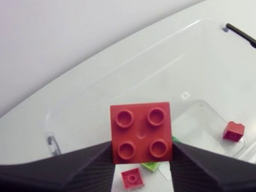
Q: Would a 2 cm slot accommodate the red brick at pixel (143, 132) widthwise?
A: No.
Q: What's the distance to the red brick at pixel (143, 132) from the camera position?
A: About 10.1 cm.
